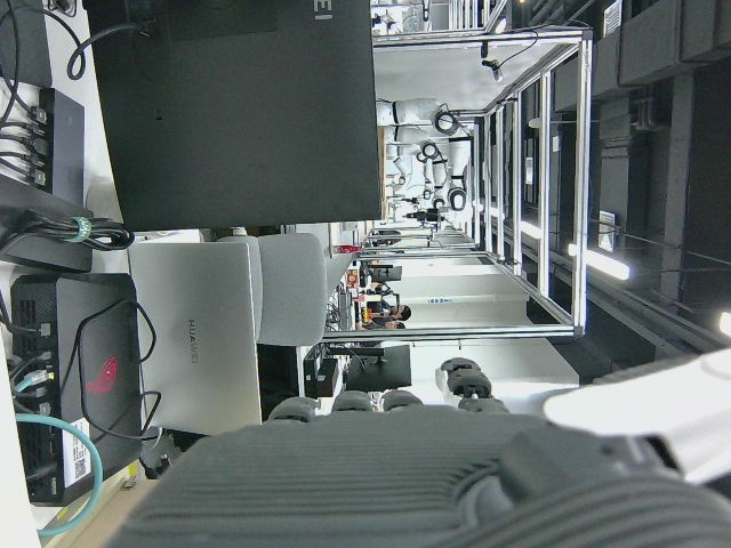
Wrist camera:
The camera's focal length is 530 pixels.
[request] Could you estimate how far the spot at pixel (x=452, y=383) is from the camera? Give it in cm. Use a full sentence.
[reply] The range from the camera to the spot at pixel (x=452, y=383) is 27.3 cm.
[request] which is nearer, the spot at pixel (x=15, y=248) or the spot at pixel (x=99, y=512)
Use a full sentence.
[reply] The nearer to the camera, of the spot at pixel (x=15, y=248) and the spot at pixel (x=99, y=512), is the spot at pixel (x=15, y=248).
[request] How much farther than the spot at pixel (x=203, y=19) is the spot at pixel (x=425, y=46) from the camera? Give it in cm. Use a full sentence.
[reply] The distance from the camera to the spot at pixel (x=425, y=46) exceeds that to the spot at pixel (x=203, y=19) by 125.4 cm.
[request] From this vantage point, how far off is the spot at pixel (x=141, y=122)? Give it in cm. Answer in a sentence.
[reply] The distance from the camera to the spot at pixel (x=141, y=122) comes out to 67.3 cm.
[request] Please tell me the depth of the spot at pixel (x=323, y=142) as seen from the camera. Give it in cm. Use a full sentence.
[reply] In camera coordinates, the spot at pixel (x=323, y=142) has a depth of 66.3 cm.
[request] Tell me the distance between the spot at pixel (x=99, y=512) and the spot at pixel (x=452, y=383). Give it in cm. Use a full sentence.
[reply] A straight line from the spot at pixel (x=99, y=512) to the spot at pixel (x=452, y=383) would be 64.4 cm long.
